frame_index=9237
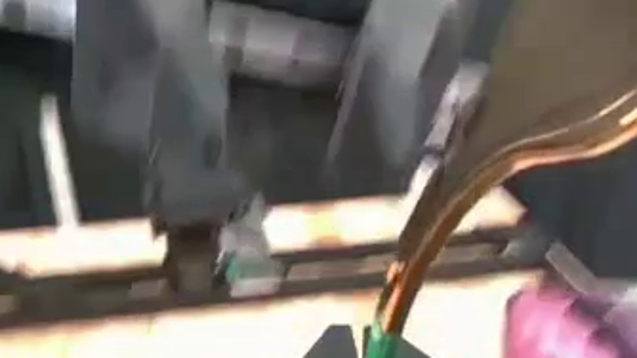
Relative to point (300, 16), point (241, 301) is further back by 41.9 cm.
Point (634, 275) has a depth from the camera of 182.5 cm.
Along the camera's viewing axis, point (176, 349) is 55.0 cm out.
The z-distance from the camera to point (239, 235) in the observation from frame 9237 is 64.2 cm.
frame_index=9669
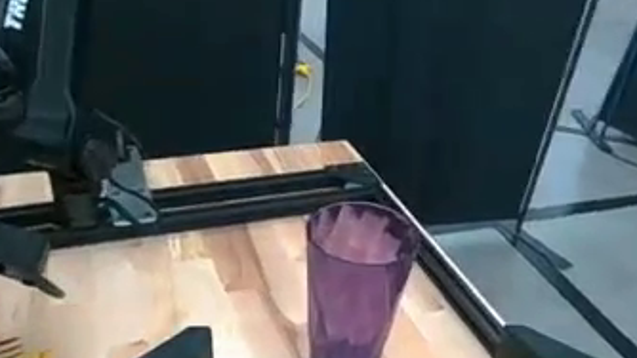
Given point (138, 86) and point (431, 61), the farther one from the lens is point (431, 61).
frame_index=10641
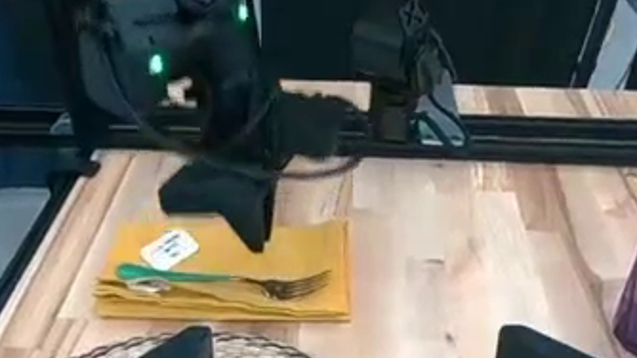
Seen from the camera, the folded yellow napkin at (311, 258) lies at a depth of 58.3 cm.
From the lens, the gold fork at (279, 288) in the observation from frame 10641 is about 54.8 cm away.
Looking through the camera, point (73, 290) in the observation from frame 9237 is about 58.6 cm away.
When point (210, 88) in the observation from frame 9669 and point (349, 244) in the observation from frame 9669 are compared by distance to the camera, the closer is point (349, 244) in the observation from frame 9669.
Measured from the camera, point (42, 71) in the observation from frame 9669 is 59.7 cm away.
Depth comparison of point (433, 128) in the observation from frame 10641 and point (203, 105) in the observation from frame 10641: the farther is point (433, 128) in the observation from frame 10641.
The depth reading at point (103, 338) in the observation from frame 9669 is 57.7 cm.
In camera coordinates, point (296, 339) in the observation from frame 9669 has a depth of 59.7 cm.
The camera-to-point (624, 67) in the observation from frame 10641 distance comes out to 159.8 cm.
